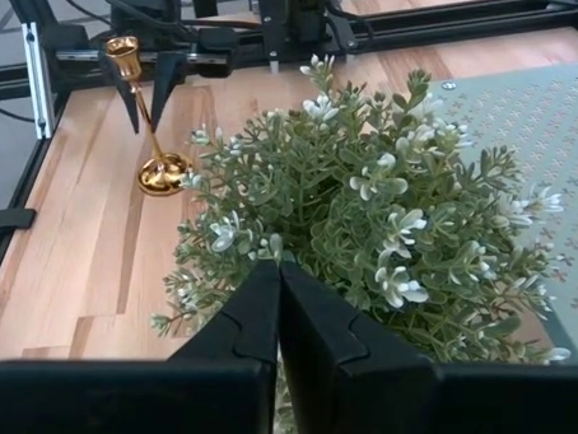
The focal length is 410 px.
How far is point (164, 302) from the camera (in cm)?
37.1
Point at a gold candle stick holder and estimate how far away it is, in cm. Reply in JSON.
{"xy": [163, 171], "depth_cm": 47.6}
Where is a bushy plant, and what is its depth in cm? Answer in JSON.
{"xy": [374, 181], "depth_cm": 13.9}
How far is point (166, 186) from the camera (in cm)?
46.5
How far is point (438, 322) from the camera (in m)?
0.163
